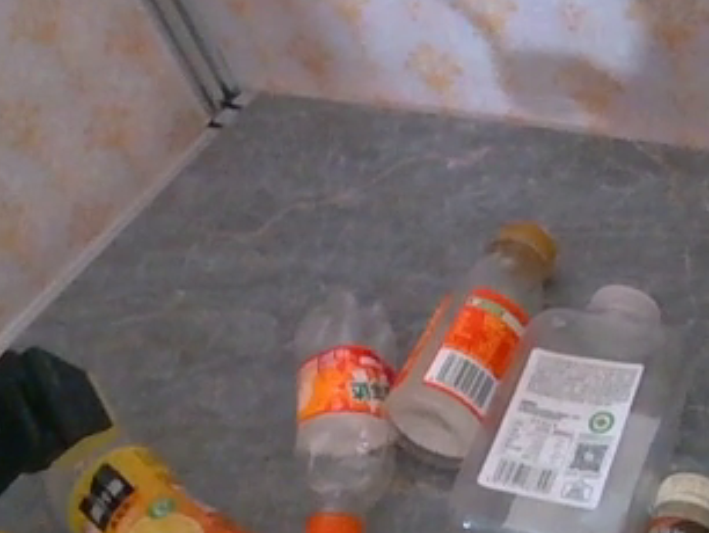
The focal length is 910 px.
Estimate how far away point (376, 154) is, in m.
0.75
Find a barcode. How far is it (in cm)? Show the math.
Position in the image: (452, 371)
Endpoints: (437, 361), (490, 395)
Apparent span = sqrt((490 - 437)^2 + (395 - 361)^2) = 63 px
Actual span: about 3.3 cm
Depth = focal length * actual span / apparent span = 910 * 3.3 / 63 = 47.7 cm
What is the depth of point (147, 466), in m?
0.51
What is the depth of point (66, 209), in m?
0.85
